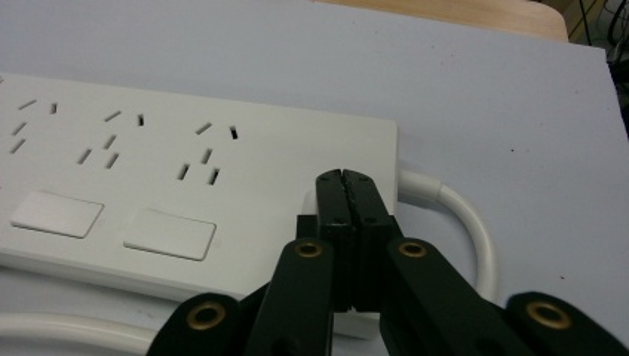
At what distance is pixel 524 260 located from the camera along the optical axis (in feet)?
0.432

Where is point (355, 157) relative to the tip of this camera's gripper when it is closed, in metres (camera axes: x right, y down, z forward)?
(0.008, -0.015, 0.019)

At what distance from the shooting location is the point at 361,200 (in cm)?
8.6

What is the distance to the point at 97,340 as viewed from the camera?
97 mm

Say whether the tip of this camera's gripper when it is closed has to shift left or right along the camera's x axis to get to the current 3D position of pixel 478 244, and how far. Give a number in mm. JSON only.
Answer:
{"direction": "right", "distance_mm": 58}

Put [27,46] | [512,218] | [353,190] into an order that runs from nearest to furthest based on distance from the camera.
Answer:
[353,190], [512,218], [27,46]

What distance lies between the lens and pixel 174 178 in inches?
4.93

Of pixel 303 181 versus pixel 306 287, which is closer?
pixel 306 287

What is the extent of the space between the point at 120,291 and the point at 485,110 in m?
0.197

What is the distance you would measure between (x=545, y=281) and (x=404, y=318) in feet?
0.315

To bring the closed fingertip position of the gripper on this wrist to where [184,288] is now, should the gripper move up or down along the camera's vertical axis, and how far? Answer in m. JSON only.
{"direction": "down", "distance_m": 0.029}

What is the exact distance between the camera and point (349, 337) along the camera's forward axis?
0.305 feet

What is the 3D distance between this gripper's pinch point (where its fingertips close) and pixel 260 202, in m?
0.030

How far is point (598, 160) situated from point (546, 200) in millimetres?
41

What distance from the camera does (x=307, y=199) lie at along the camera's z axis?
4.38 inches

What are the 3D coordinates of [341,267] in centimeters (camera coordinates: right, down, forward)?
(0.7, 2.2, 7.8)

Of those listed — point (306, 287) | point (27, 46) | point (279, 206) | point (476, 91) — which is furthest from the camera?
point (27, 46)

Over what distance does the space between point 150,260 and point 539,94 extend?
0.707ft

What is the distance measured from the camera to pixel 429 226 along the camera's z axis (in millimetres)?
140

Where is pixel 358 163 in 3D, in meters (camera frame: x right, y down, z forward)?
(0.018, -0.005, 0.130)

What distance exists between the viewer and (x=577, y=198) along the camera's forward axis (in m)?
0.148

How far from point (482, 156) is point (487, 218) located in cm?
3.5

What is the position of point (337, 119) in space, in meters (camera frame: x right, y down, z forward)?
(0.010, -0.026, 0.143)

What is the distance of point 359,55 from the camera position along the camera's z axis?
20.7 centimetres

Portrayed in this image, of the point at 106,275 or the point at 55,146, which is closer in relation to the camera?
the point at 106,275
